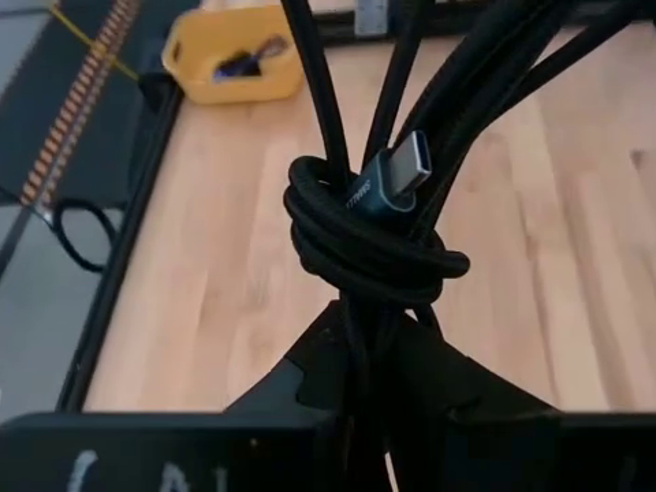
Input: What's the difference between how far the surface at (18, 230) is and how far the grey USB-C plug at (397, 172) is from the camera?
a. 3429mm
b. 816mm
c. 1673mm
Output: c.
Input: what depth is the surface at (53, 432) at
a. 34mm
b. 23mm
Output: a.
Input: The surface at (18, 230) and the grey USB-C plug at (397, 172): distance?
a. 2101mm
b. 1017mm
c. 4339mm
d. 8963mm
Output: a.
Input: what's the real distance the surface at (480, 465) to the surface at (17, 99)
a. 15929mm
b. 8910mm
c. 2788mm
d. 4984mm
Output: c.
